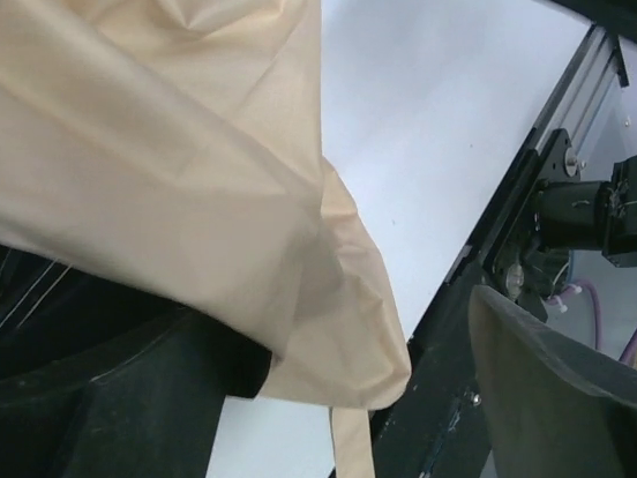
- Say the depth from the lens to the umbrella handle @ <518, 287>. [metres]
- I'd need a view that shows the umbrella handle, and this one doesn't.
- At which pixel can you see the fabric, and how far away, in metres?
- <107, 149>, 0.103 meters
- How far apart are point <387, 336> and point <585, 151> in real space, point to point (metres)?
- I get 0.458 meters.
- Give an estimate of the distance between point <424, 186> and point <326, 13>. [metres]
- 0.129 meters or so.
